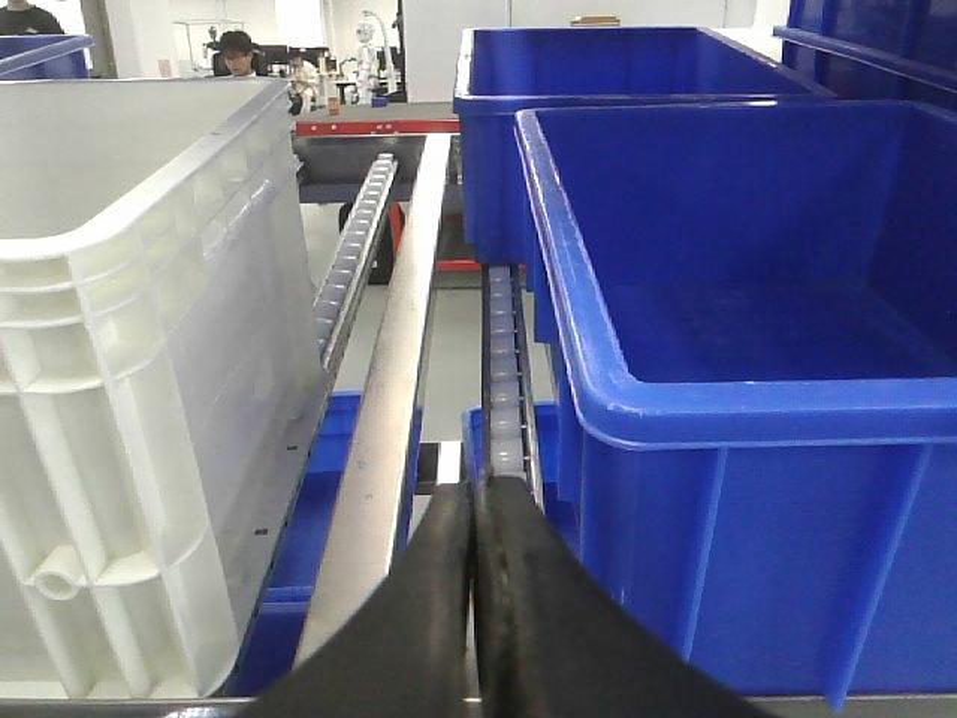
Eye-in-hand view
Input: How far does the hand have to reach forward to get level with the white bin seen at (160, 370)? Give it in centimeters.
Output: 14.4
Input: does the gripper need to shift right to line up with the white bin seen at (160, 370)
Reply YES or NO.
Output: NO
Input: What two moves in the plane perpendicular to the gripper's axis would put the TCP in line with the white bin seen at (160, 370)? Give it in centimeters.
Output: left by 11.1 / down by 3.7
